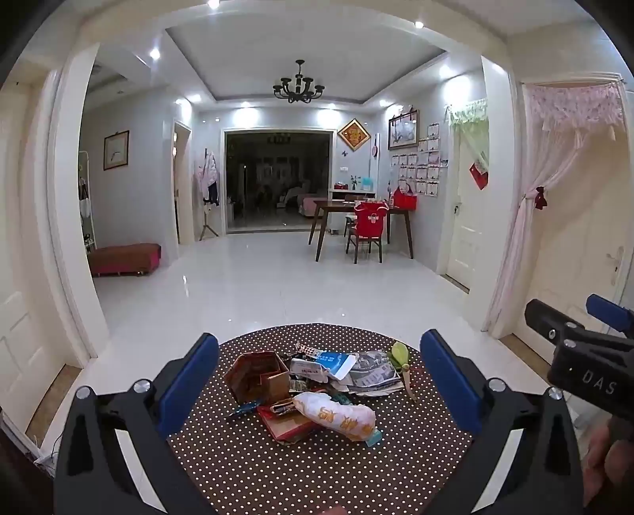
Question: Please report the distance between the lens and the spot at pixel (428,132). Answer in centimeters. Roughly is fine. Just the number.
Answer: 276

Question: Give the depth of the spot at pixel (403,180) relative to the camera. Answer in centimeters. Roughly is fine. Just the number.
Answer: 357

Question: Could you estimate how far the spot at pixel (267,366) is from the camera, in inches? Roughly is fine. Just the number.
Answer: 15

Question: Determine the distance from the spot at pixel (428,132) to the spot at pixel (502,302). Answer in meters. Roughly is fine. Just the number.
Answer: 2.47

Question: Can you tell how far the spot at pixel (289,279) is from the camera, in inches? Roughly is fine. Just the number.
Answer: 105

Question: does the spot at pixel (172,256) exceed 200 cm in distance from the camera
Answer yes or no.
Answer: Yes.

